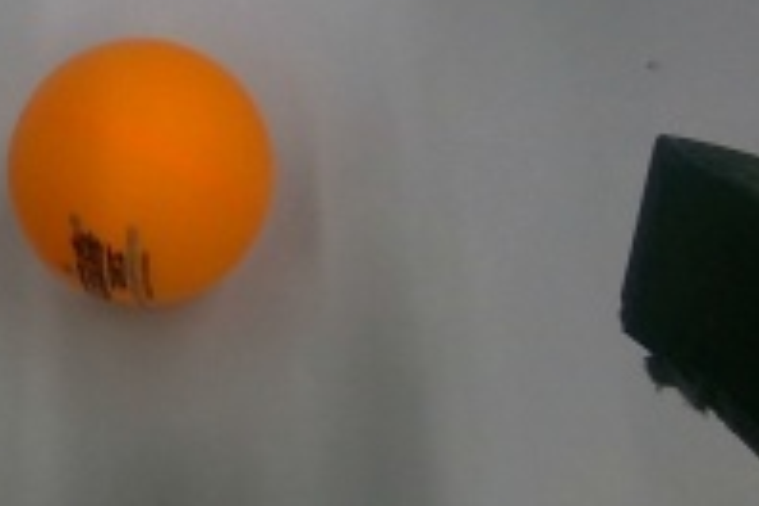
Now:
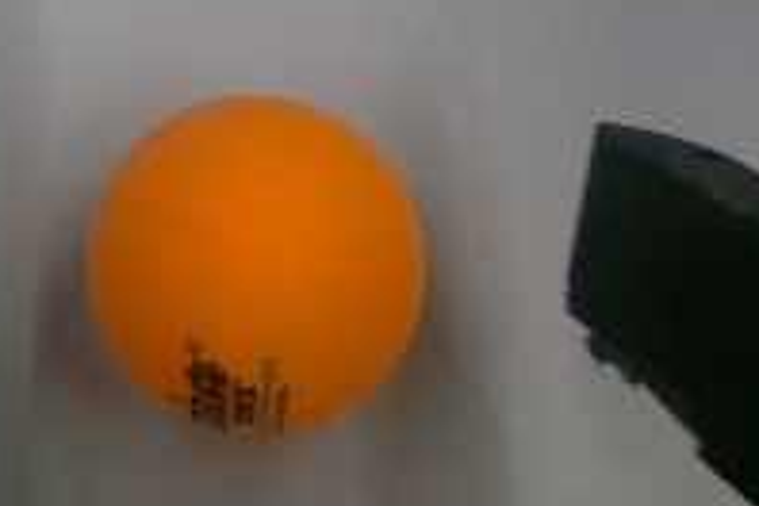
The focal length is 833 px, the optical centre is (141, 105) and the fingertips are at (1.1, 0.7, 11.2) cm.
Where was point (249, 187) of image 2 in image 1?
[119, 96]
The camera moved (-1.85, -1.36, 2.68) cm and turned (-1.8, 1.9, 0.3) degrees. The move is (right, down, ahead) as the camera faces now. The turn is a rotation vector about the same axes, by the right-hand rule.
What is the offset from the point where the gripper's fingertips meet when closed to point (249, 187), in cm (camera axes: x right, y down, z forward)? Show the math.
In image 1: (119, 96)
Lens distortion: small
With the camera's turn undone = (119, 96) rotated by (1.8, -1.9, -0.3) degrees = (91, 70)
Shift in x = 91 - 249 = -158 px
Pixels from centre = 91 - 141 = -50 px
Depth = (focal length · move right - pixels from centre · move ahead) / shift = (833 · (-1.85) - (-50) · 2.68) / (-158) = (-1541.05 - (-134)) / (-158) = -1407.05 / (-158) = 8.9 cm
Right of the camera = (x - centre x) · depth / focal length = (249 - 141) · 8.9 / 833 = 1.2 cm
Down from the camera = (y - centre y) · depth / focal length = (187 - 105) · 8.9 / 833 = 0.9 cm
From the fingertips = (right, down, depth) - fingertips = (1.2, 0.9, 8.9) - (1.1, 0.7, 11.2) = (0.1, 0.2, -2.3) cm
Would closing now pinch that exact spot? yes
